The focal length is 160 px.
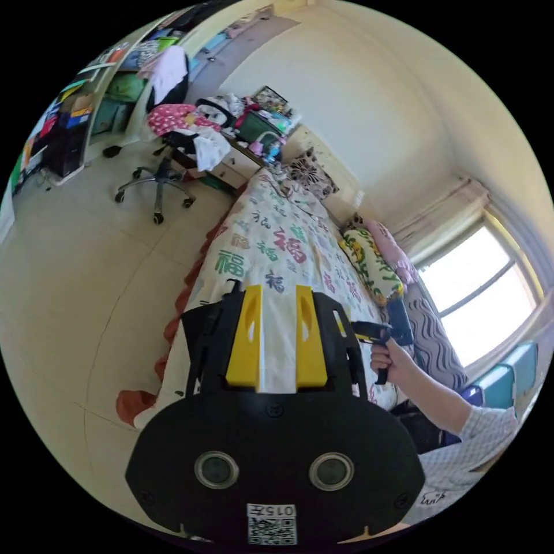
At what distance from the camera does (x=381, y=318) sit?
149.6 cm

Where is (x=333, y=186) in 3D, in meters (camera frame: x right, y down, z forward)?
(0.644, -1.147, 1.670)

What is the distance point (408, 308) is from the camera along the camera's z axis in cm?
137.2

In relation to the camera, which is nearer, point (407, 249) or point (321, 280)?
point (321, 280)

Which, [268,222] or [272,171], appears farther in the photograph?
[272,171]

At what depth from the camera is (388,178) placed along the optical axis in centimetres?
165.3

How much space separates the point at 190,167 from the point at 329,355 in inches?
62.50

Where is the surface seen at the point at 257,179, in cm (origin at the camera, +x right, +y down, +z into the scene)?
(-16.8, -78.4, 108.0)

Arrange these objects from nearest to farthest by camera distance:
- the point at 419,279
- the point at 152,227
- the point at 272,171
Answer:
the point at 152,227 → the point at 272,171 → the point at 419,279

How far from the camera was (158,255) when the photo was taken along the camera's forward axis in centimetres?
71.6

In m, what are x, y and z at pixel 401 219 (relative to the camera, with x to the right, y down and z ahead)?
(1.882, -0.983, 1.975)

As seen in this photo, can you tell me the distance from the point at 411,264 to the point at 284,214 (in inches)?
61.99

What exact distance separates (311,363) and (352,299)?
1.099 meters

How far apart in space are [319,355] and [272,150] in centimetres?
184.4

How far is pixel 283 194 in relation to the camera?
120.3cm

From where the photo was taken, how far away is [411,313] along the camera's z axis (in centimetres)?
132.8

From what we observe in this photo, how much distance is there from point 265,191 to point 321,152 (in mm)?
1224

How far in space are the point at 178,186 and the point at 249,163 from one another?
681mm

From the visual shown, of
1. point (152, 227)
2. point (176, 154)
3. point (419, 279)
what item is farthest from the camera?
point (419, 279)

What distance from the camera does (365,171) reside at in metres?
1.649

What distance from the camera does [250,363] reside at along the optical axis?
6.7cm

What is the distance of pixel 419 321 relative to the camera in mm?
1222
